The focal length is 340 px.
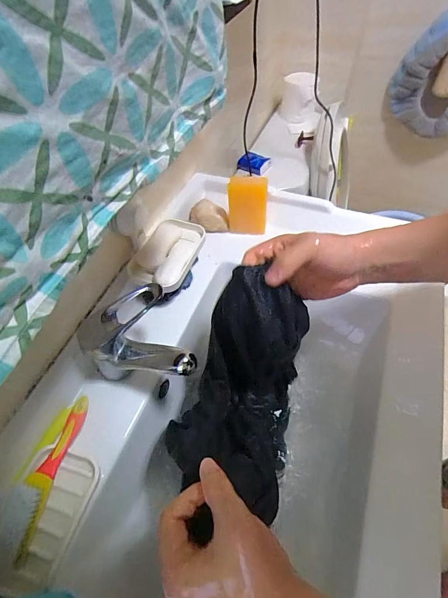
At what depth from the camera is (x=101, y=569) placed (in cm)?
37.0

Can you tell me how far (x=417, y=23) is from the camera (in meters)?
1.064

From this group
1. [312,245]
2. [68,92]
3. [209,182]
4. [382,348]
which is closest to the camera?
[68,92]

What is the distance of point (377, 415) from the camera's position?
48.7 centimetres

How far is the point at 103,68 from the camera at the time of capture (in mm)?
167

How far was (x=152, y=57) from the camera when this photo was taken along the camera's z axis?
7.84 inches

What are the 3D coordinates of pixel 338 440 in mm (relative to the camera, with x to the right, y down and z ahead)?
(168, 207, 491)

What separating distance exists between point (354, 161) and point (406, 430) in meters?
1.171

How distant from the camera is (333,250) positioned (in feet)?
1.169

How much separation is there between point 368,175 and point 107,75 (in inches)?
55.53

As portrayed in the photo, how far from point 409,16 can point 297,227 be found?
0.969 m

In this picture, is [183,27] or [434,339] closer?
[183,27]

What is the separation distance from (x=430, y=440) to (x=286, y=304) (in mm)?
256

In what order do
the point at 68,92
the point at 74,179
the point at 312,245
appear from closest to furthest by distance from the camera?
the point at 68,92, the point at 74,179, the point at 312,245

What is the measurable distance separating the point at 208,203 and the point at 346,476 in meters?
0.488

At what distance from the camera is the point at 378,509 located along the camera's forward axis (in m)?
0.411

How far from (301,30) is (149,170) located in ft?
3.895

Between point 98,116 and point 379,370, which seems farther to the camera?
point 379,370

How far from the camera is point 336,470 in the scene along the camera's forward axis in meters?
0.465

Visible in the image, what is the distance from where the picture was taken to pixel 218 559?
237mm

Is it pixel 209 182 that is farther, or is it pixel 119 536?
pixel 209 182

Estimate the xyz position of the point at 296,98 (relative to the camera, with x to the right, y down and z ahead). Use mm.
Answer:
(215, -591, 991)

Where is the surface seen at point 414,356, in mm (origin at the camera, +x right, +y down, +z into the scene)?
(273, 83, 483)
